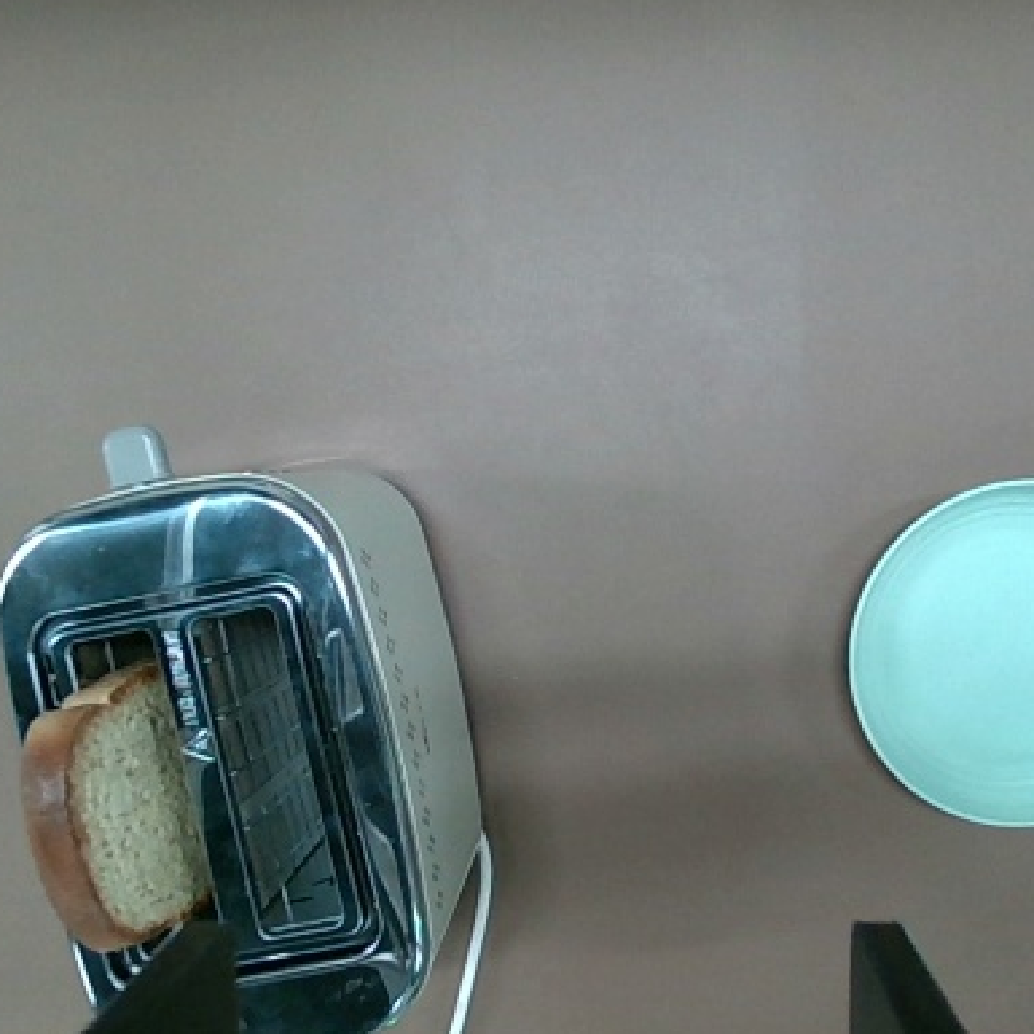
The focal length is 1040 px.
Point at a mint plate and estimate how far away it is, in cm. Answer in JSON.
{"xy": [1027, 653], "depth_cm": 60.1}
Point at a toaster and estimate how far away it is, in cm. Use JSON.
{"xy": [390, 670], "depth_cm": 45.1}
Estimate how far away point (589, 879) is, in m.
0.624
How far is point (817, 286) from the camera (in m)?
0.587
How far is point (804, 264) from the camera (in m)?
0.586
